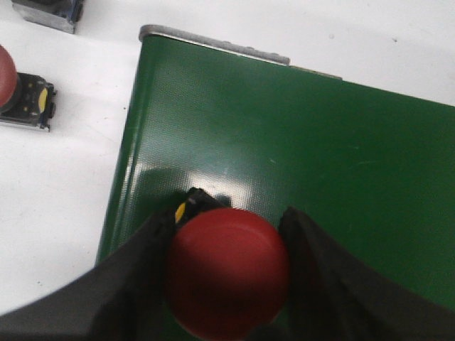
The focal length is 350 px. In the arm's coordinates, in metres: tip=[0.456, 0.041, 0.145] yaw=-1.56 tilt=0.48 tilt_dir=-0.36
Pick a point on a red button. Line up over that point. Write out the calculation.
Red button: pixel (226, 283)
Where the gripper would land: (227, 255)
Error right in the image: about -0.003 m
Error up in the image: about -0.005 m
Image right, in the arm's axes = (cos(yaw), sin(yaw)) = (cos(-1.56), sin(-1.56)) = (0.011, -1.000)
Image up, in the arm's axes = (-sin(yaw), cos(yaw)) = (1.000, 0.011)
Move = error right * image right + error up * image up = -0.003 * (0.011, -1.000) + (-0.005) * (1.000, 0.011) = (-0.005, 0.003) m
Target = tip + move = (0.456, 0.041) + (-0.005, 0.003) = (0.451, 0.044) m
Length of the move = sqrt((-0.005)^2 + 0.003^2) = 0.006 m
Lined up before the move (within 0.02 m)? 0.006 < 0.02, so yes
